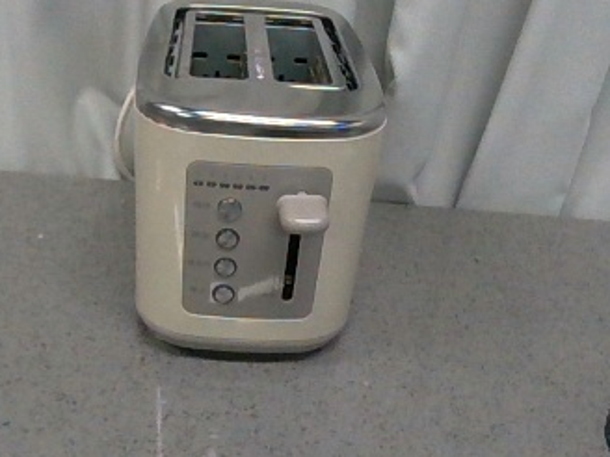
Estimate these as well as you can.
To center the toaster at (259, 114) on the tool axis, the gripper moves 0.9 centimetres right and 6.6 centimetres down.
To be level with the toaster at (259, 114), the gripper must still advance 31.7 centimetres.
